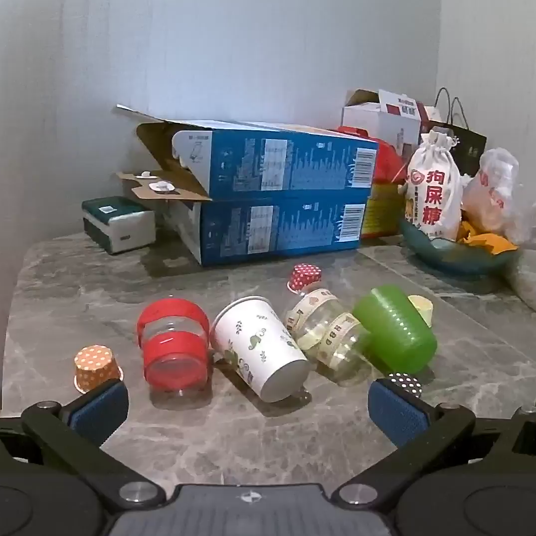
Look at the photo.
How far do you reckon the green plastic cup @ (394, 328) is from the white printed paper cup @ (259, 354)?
~145mm
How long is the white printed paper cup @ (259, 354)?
~100mm
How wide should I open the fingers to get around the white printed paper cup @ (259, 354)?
~59mm
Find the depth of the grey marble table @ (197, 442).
~284mm
